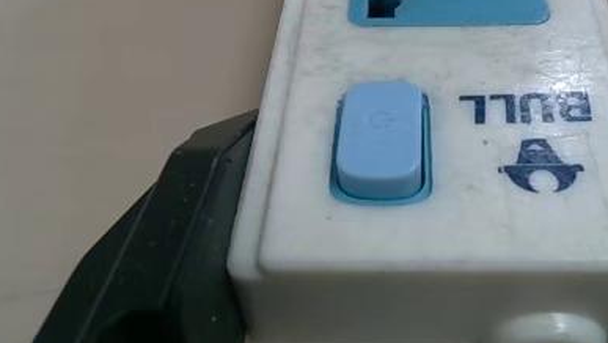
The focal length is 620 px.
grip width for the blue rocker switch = 1.1 cm
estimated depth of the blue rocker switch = 7.9 cm
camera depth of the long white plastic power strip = 7.3 cm
